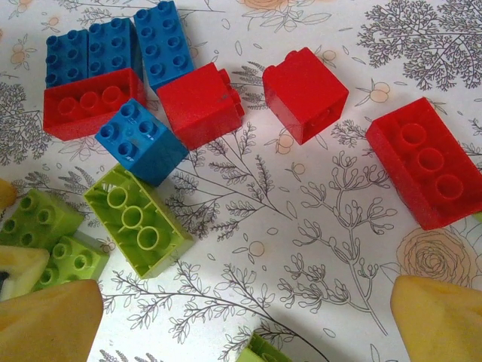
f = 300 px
If the image were cropped to keep only x < width / 2, would the small blue lego at (114, 49) be cut out?
=> no
Working up from the photo's lower edge, would the lime green studded plastic brick at (151, 239) be met later than the small blue lego at (114, 49)?
=> no
Reading the picture as a north-up map, is the small blue lego at (114, 49) further north than the lime green studded plastic brick at (151, 239)?
=> yes
